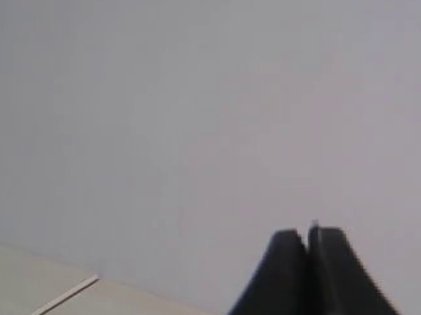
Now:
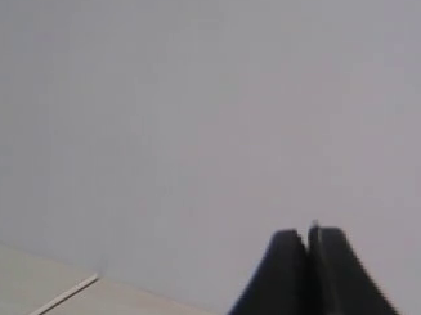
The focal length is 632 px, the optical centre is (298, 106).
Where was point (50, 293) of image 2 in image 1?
[50, 294]
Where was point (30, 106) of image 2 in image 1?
[30, 106]
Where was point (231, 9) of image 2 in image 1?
[231, 10]
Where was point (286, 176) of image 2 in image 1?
[286, 177]
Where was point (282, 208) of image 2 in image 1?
[282, 209]
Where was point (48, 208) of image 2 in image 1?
[48, 209]
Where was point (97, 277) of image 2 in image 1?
[97, 277]
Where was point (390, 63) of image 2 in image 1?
[390, 64]
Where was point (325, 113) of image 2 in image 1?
[325, 114]
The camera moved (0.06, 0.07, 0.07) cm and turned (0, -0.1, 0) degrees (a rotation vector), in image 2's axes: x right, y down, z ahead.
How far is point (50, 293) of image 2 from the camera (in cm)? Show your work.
Match in image 1: (50, 294)
Lens distortion: small
Without the rotation = (50, 294) rotated by (0, 0.1, 0) degrees = (51, 294)
Shift in x = 51 - 50 = 1 px, too small to triangulate
Depth ≈ 69.5 cm
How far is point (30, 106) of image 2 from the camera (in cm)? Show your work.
Match in image 1: (30, 106)
Lens distortion: small
Without the rotation = (30, 106) rotated by (0, 0.1, 0) degrees = (31, 106)
Shift in x = 31 - 30 = 1 px, too small to triangulate
Depth ≈ 75.0 cm
